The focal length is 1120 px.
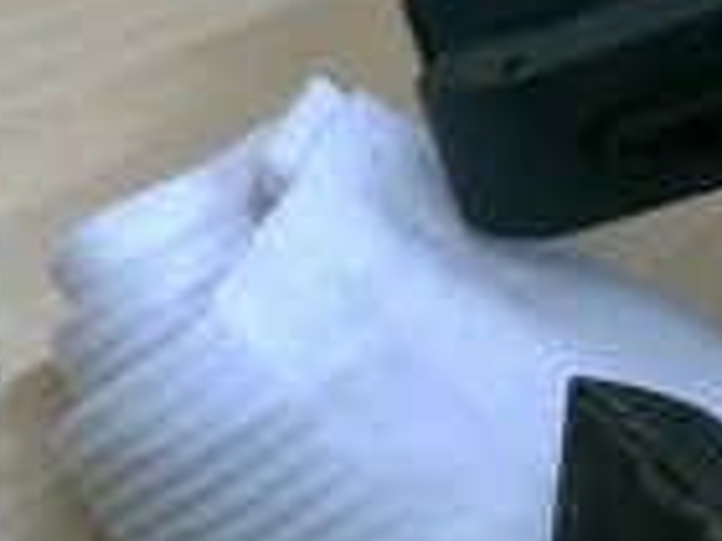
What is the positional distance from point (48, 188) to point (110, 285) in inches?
1.81

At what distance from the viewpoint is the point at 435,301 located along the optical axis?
135 millimetres

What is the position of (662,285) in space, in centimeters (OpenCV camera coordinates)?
(5.7, 0.4, 22.9)

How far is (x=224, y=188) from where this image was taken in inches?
5.45

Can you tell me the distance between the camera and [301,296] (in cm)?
12.9

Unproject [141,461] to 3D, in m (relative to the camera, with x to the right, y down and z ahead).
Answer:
(-0.025, 0.022, 0.126)

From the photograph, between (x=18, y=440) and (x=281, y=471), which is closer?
(x=281, y=471)

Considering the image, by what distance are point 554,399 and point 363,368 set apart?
0.022 meters

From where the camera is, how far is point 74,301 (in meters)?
0.133

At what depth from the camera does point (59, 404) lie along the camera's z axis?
15.1 centimetres

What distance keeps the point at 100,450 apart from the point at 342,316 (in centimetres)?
3.2

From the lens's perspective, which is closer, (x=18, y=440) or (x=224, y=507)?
(x=224, y=507)

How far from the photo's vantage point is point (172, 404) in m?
0.125

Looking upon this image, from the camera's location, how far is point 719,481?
0.080 metres

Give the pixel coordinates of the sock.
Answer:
(435, 512)

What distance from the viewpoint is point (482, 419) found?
132mm
